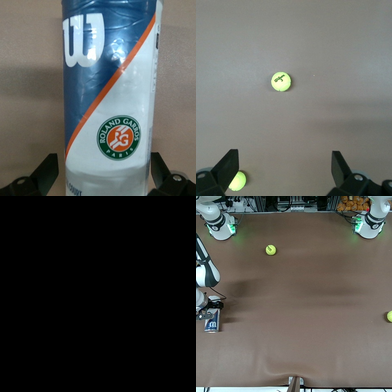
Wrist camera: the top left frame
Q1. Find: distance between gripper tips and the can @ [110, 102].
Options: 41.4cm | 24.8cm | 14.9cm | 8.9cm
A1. 8.9cm

